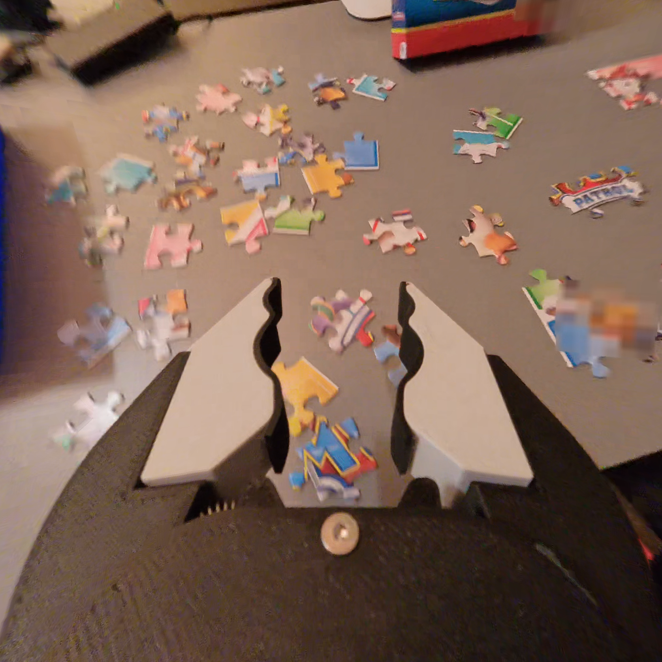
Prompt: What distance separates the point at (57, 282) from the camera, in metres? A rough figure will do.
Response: 0.25 m.

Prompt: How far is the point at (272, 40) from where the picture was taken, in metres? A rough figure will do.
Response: 0.37 m.

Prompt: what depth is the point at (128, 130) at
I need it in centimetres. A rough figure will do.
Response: 32 cm.

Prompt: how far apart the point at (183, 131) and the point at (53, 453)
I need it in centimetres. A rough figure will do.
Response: 29 cm.

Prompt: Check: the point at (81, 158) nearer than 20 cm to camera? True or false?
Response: False.

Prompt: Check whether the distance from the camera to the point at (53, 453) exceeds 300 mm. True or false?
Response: False.

